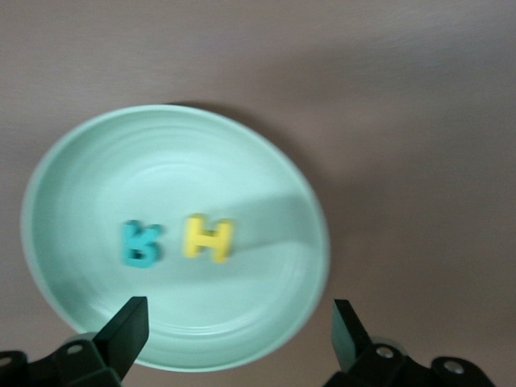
the teal letter breadth (cm)	2.6
true distance the teal letter seen at [141, 243] to the pale green plate seen at [72, 169] (cm)	6.7
the pale green plate distance from viewpoint (cm)	20.3
